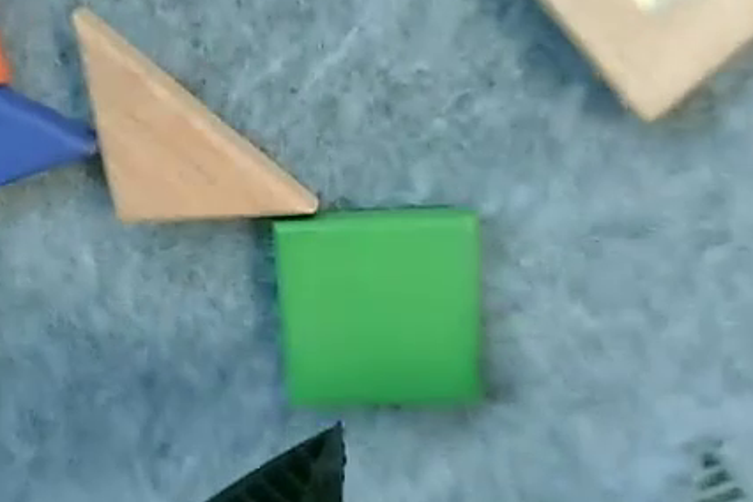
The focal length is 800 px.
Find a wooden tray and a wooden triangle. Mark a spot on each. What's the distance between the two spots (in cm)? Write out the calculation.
Wooden tray: pixel (656, 62), depth ≈ 12.2 cm
Wooden triangle: pixel (170, 151), depth ≈ 13.2 cm
Gap across the image ≈ 7.8 cm
Depth gap = 13.2 − 12.2 = 1.0 cm
Distance = √(gap across the image² + depth gap²) = √(7.8² + 1.0²) = 7.9 cm
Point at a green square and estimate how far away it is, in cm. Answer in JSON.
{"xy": [377, 306], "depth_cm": 14.0}
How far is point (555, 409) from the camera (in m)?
0.16
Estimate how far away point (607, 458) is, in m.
0.16
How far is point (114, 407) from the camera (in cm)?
16.2
